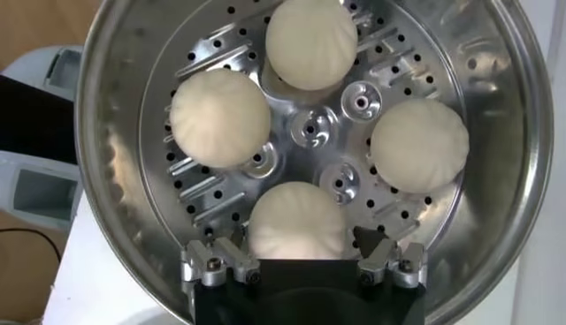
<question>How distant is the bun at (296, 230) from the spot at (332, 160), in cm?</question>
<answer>6.7 cm</answer>
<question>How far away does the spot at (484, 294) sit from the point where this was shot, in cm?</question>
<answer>17.0 cm</answer>
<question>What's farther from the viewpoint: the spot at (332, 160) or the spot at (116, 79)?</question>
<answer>the spot at (332, 160)</answer>
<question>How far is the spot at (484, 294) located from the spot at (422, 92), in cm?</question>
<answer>16.1 cm</answer>
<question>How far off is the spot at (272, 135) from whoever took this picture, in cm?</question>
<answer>24.7 cm</answer>
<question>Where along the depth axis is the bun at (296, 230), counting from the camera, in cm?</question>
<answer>22.6 cm</answer>
